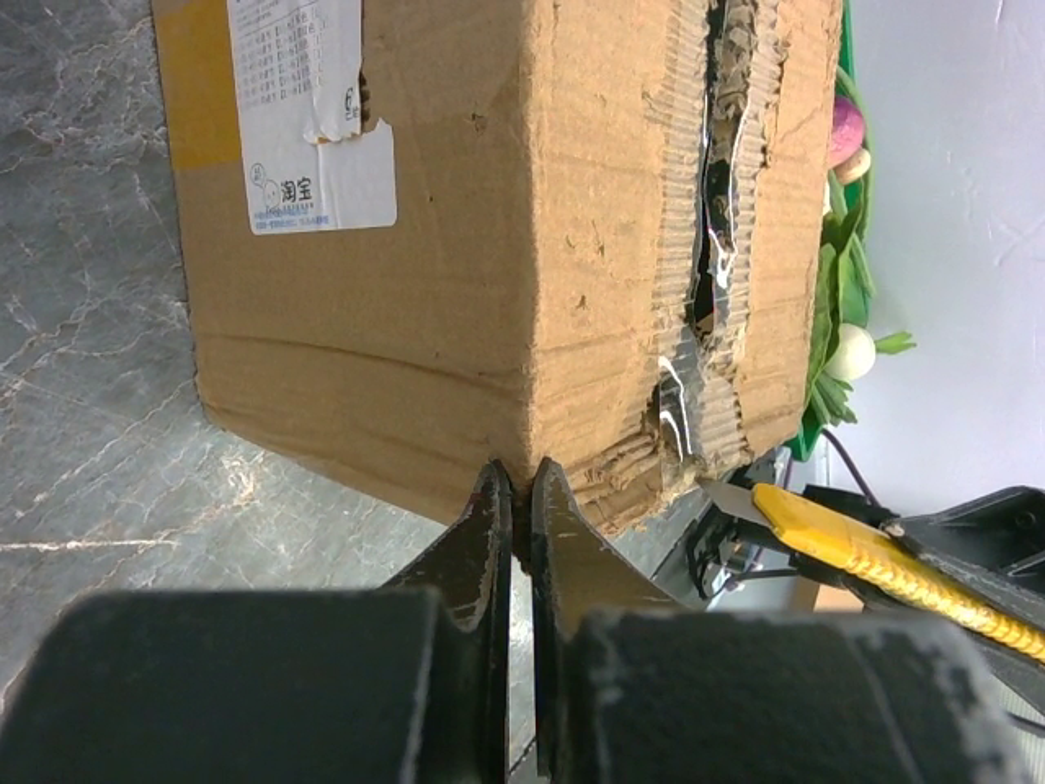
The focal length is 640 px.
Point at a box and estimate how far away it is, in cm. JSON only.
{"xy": [436, 211], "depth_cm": 13.5}
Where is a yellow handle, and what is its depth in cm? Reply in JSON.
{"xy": [810, 530], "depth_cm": 18.2}
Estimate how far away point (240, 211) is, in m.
0.193
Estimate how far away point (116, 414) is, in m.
0.223
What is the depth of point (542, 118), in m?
0.118
